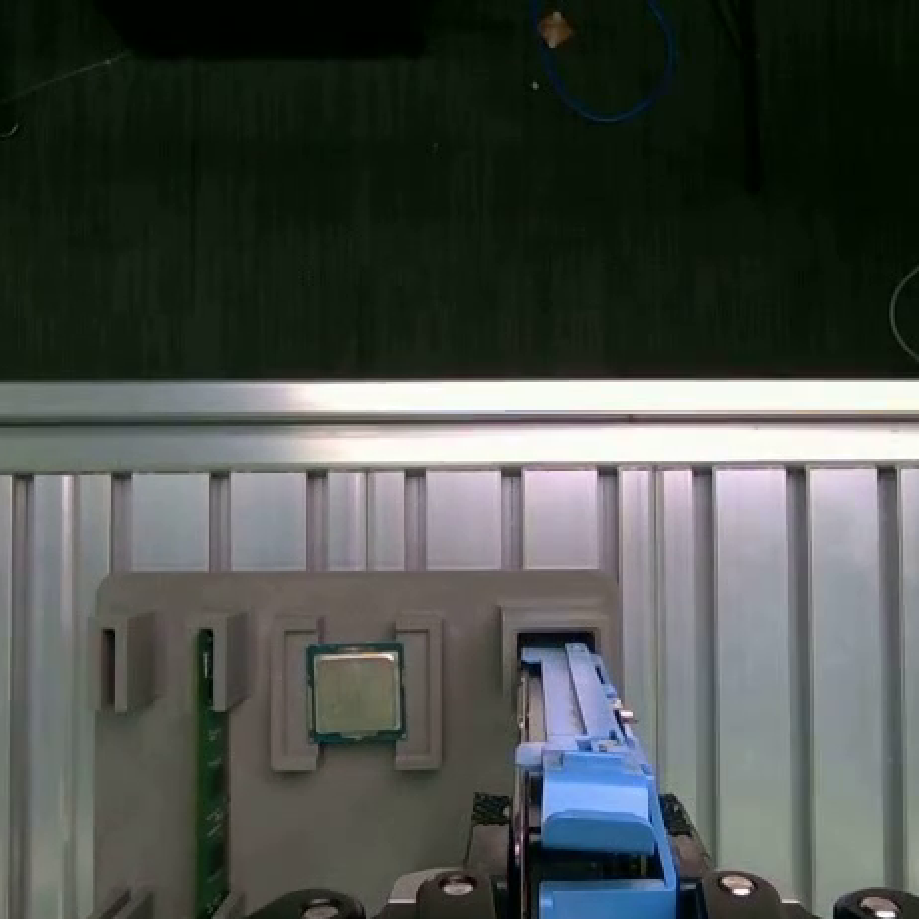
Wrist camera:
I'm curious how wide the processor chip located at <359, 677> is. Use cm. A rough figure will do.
About 3 cm.
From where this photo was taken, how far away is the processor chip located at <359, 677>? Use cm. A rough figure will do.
About 30 cm.
